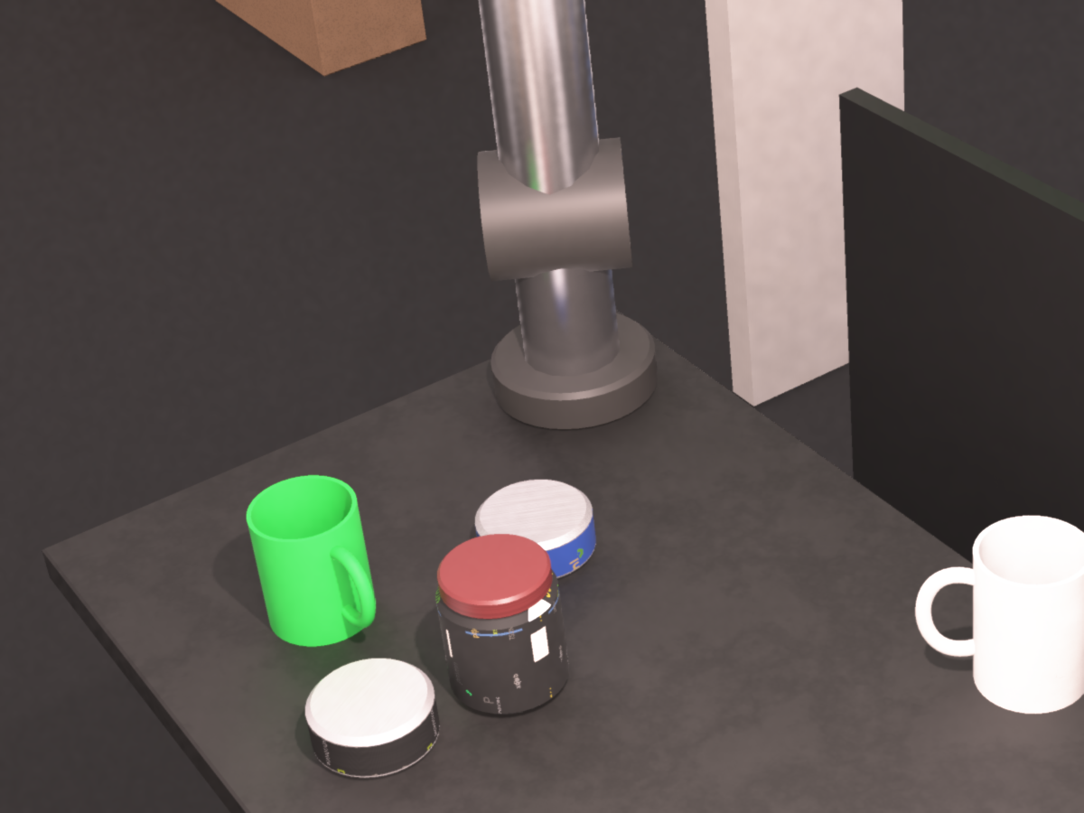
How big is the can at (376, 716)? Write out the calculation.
True size ≈ 8.3 cm
Opposite edges: (309, 730), (436, 705)
Size in the image = √((436 − 309)² + (730 − 705)²) = 129 px
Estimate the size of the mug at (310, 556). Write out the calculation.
True size ≈ 11.8 cm
Opposite edges: (295, 478), (328, 643)
Size in the image = √((328 − 295)² + (643 − 478)²) = 168 px
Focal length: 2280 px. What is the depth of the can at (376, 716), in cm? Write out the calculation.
Distance = focal length × true size / size in the image = 2280 × 8.3 / 129 = 146.7 cm
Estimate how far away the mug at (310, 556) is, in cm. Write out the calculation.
Distance = focal length × true size / size in the image = 2280 × 11.8 / 168 = 160.1 cm
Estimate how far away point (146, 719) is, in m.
2.830
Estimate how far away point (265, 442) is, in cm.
331.6
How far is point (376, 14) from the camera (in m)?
4.328
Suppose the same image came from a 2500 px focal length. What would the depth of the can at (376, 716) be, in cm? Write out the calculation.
Distance = focal length × true size / size in the image = 2500 × 8.3 / 129 = 160.9 cm
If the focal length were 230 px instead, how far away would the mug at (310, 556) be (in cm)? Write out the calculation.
Distance = focal length × true size / size in the image = 230 × 11.8 / 168 = 16.2 cm
